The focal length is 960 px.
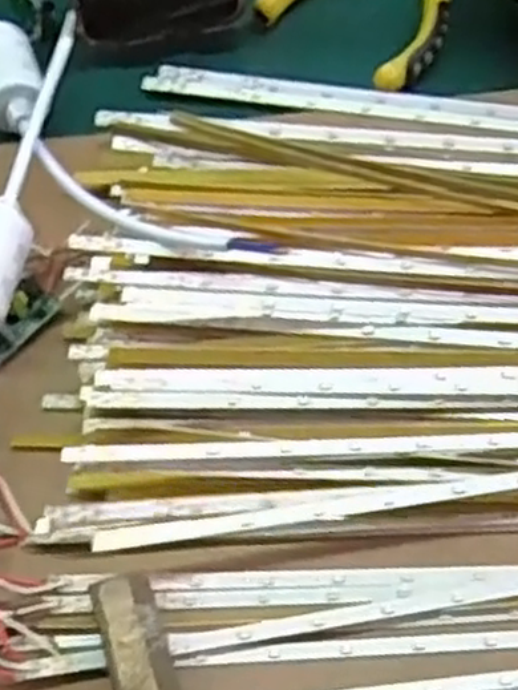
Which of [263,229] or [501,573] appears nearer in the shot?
[501,573]

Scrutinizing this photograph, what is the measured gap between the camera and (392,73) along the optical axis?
443 mm

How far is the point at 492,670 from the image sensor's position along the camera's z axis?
31.8 centimetres

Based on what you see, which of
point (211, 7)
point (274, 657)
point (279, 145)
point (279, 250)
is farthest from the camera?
point (211, 7)

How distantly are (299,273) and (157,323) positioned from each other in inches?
2.24

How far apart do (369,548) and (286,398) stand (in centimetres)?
6.2

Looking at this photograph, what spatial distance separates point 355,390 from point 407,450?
29 millimetres

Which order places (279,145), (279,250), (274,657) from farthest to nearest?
1. (279,145)
2. (279,250)
3. (274,657)

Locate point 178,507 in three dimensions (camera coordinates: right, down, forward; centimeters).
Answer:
(-2.8, 5.7, 33.3)

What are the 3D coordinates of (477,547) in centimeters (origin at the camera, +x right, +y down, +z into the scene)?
(7.9, 7.3, 33.6)

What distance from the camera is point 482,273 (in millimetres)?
370

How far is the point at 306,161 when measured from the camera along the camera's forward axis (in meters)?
0.409

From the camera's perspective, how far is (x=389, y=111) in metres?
0.442

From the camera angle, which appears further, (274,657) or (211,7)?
(211,7)

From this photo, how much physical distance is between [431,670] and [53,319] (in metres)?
0.198

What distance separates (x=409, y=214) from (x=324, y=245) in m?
0.040

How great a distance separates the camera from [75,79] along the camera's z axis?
447 millimetres

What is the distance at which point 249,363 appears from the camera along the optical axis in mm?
352

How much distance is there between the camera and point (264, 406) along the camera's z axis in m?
0.348

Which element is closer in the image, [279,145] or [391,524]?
[391,524]

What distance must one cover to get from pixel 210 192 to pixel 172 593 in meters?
0.166

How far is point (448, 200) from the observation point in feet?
1.289

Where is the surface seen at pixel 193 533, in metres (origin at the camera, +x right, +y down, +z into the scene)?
(-0.023, 0.065, 0.327)
